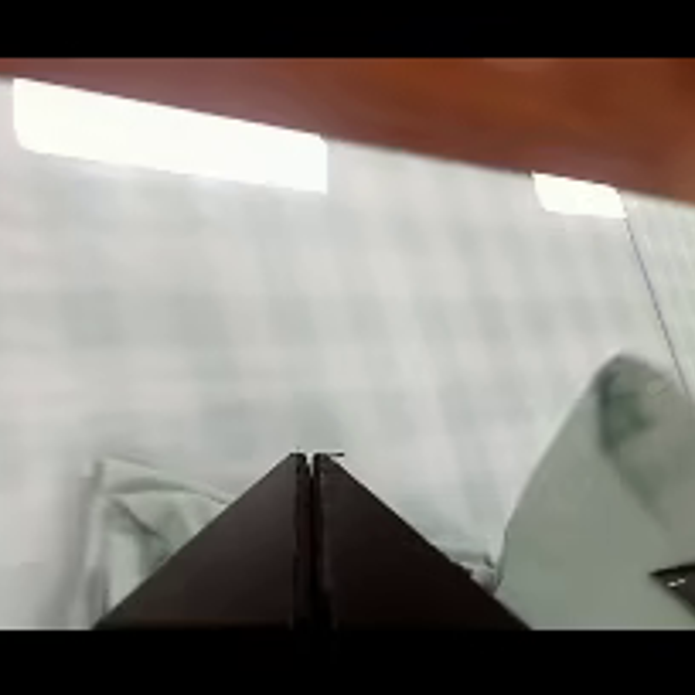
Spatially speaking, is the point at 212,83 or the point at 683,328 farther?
the point at 683,328

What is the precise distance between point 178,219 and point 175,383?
4.80 inches

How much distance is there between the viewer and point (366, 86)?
2.439 ft

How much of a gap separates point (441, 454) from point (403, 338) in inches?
3.93

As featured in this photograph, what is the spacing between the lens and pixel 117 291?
0.524 metres

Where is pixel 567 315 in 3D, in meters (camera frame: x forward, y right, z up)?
(0.853, 0.227, 0.033)

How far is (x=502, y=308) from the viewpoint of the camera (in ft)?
2.575

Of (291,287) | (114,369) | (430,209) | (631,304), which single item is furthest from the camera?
(631,304)

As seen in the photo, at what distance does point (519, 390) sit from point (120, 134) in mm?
415

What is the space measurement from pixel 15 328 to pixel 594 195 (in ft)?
2.363

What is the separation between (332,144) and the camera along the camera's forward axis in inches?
27.74

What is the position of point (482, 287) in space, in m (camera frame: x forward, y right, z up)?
(0.774, 0.126, 0.056)

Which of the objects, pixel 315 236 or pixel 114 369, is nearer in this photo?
pixel 114 369

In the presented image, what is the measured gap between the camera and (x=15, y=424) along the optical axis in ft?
1.490

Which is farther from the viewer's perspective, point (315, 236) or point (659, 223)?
point (659, 223)

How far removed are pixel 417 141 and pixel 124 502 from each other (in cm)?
46.7

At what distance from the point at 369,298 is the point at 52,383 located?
0.921 feet

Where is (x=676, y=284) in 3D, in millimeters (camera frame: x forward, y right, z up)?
(1037, 411, 79)

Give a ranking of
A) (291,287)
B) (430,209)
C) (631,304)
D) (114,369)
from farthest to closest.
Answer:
1. (631,304)
2. (430,209)
3. (291,287)
4. (114,369)

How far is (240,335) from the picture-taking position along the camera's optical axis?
1.887 ft

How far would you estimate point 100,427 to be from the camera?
0.486m

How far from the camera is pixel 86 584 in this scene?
0.450m

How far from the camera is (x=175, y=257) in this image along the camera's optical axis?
0.562 meters
